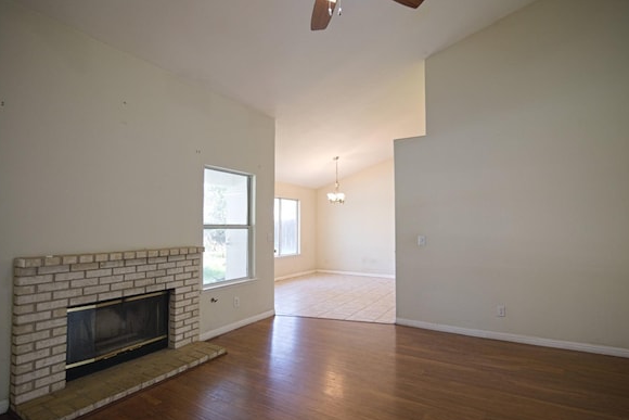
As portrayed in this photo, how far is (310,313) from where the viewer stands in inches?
195

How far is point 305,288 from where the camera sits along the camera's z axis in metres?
6.98

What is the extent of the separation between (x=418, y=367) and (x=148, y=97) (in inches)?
149

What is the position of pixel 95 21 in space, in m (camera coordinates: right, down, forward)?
(-1.80, -1.56, 2.71)

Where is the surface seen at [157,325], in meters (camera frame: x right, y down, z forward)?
(-1.66, 1.22, 3.42)

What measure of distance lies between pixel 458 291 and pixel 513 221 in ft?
3.56

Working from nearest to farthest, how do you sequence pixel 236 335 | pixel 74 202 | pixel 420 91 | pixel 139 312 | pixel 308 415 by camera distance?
pixel 308 415
pixel 74 202
pixel 139 312
pixel 236 335
pixel 420 91

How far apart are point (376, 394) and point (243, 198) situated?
120 inches

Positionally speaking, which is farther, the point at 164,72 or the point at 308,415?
the point at 164,72

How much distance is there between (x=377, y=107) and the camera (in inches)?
211

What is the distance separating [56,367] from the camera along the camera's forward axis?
8.44 feet

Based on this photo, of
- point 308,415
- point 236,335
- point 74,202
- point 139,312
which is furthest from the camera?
point 236,335

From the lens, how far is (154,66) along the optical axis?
335 cm

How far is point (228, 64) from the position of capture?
11.6 feet

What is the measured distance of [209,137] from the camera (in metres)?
3.92

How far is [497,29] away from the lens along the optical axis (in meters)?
3.88

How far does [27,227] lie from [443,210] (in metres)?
4.21

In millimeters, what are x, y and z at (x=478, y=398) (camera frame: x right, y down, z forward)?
(1283, 1472, 2411)

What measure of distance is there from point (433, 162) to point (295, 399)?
10.7ft

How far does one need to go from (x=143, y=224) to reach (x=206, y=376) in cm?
158

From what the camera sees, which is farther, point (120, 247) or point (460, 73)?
point (460, 73)

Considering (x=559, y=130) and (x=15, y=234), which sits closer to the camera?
(x=15, y=234)

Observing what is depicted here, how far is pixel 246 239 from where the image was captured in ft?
14.9
